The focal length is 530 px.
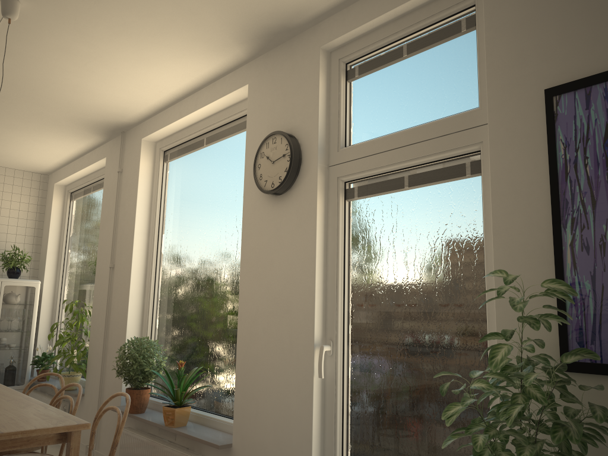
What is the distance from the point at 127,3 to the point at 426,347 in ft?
7.66

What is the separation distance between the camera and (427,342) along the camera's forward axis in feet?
7.58

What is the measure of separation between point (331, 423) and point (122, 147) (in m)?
3.31

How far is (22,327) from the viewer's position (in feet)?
18.6

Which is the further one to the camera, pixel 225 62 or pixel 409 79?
pixel 225 62

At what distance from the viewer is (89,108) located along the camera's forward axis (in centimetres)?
431

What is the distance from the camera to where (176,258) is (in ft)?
13.7

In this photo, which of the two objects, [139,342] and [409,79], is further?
[139,342]

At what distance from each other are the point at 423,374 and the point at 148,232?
2.94 meters

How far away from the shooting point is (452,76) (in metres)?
2.40

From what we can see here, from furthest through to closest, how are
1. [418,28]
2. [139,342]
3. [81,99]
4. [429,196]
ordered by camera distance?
[81,99]
[139,342]
[418,28]
[429,196]

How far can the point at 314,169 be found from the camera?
2.84m

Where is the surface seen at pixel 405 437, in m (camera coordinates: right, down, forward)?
(0.45, 0.95, 2.33)

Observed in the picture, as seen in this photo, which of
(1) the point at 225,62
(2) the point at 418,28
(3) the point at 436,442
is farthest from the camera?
(1) the point at 225,62

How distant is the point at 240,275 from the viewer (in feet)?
10.5

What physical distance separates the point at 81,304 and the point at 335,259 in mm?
3839

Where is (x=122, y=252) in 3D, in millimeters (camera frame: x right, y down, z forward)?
(-1567, 246, 4547)

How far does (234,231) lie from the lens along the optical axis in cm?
363

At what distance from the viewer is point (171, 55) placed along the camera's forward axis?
3389 mm

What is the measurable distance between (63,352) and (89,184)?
6.09 feet

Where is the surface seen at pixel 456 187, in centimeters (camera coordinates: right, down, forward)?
(67, -16, 230)

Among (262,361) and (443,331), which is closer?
(443,331)

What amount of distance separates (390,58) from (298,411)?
6.11 feet
